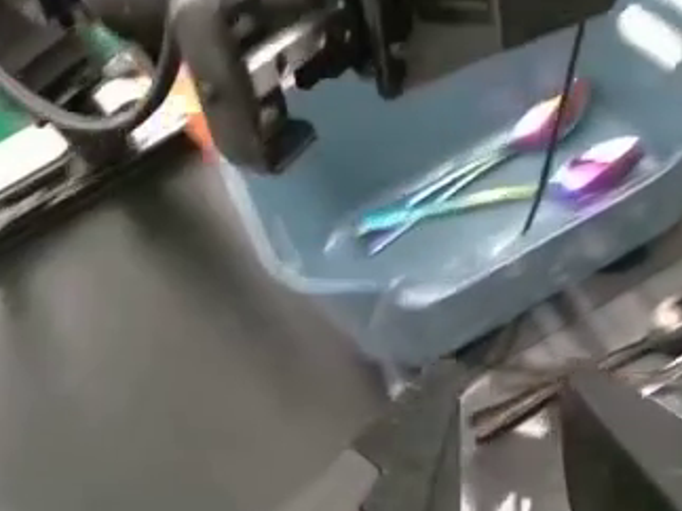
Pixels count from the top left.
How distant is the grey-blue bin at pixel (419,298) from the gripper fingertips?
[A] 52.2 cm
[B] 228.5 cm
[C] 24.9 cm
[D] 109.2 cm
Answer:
C
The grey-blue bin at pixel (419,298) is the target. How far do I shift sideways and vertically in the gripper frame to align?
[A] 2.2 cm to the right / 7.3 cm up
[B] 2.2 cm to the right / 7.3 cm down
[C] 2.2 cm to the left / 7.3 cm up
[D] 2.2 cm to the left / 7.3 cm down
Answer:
D
